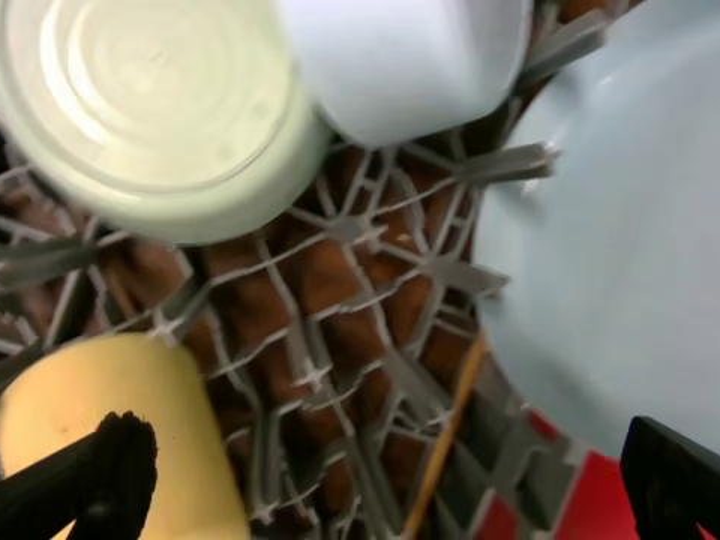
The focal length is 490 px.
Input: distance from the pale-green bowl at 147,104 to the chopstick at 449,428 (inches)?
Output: 8.3 inches.
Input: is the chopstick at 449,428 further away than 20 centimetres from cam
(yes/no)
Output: Yes.
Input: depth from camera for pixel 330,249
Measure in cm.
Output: 25.2 centimetres.
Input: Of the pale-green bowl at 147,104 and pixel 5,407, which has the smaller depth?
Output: The pale-green bowl at 147,104.
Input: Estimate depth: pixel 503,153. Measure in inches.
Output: 8.8 inches.
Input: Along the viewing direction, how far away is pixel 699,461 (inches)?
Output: 2.7 inches.
